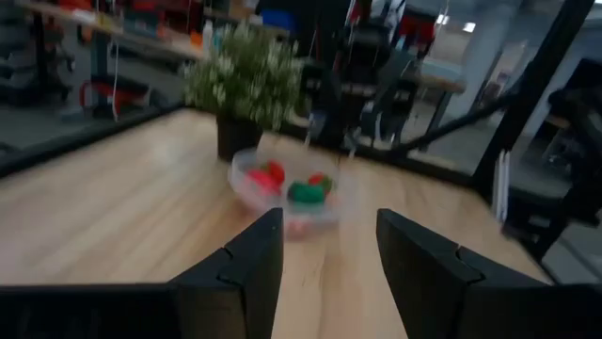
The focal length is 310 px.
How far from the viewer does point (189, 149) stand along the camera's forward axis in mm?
546

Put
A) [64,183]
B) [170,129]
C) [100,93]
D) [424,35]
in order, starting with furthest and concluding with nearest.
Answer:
[424,35] > [100,93] > [170,129] > [64,183]

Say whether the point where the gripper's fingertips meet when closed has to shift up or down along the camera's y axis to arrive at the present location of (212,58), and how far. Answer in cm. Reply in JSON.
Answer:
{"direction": "up", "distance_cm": 18.7}

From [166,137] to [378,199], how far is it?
406 millimetres

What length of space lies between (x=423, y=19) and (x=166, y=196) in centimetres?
385.2

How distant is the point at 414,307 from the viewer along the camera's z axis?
8.0 cm

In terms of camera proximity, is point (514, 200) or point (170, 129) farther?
point (514, 200)

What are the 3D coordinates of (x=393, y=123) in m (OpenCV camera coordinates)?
(0.160, -0.085, 0.537)

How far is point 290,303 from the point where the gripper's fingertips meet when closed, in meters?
0.22

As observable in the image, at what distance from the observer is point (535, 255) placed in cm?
51.2

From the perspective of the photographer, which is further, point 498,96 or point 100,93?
point 100,93

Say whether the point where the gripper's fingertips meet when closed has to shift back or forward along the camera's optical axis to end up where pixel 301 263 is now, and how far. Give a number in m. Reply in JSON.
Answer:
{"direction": "forward", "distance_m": 0.240}

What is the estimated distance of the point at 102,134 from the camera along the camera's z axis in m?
0.50

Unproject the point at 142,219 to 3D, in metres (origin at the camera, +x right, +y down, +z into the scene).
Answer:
(-0.185, 0.055, 0.350)

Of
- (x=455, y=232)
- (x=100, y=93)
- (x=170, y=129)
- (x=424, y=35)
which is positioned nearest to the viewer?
(x=455, y=232)

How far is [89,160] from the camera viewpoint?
43.1 centimetres

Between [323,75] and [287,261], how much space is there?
31.1cm

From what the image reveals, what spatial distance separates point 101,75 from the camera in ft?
8.36

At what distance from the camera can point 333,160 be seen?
66.8 cm

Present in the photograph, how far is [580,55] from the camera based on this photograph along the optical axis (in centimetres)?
404.8

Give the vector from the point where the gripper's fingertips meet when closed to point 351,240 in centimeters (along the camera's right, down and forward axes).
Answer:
(5.6, 7.4, 30.6)

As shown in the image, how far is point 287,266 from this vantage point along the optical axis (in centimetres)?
34.1

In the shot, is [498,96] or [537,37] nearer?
[498,96]

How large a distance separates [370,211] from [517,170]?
4.34 metres

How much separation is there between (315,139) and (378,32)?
0.27 metres

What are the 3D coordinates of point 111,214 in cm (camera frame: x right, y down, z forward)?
(-21.9, 4.8, 34.5)

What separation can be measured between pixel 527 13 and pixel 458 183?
494.5 centimetres
